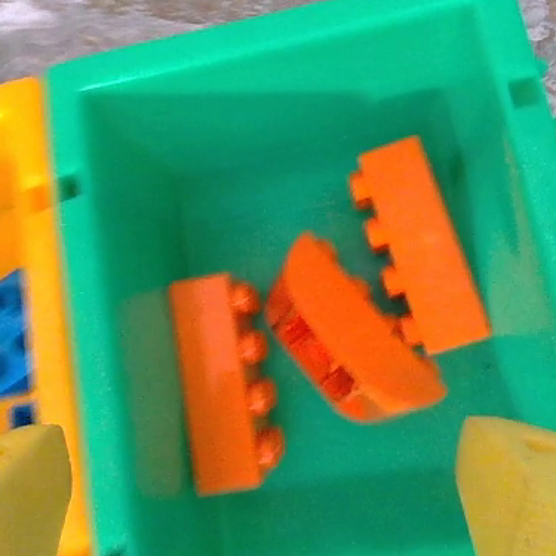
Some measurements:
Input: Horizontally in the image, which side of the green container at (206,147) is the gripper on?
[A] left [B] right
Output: B
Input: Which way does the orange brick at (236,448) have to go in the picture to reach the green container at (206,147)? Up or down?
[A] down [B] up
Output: B
